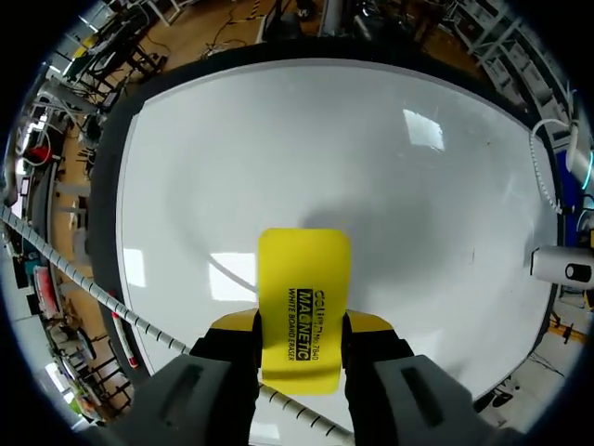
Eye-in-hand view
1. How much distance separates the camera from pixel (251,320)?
85 mm
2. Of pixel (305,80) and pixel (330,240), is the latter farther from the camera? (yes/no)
No
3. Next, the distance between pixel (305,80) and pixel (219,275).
221 mm
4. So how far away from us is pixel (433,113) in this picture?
161 mm
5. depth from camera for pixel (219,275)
171 mm
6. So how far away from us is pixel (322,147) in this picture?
168 mm
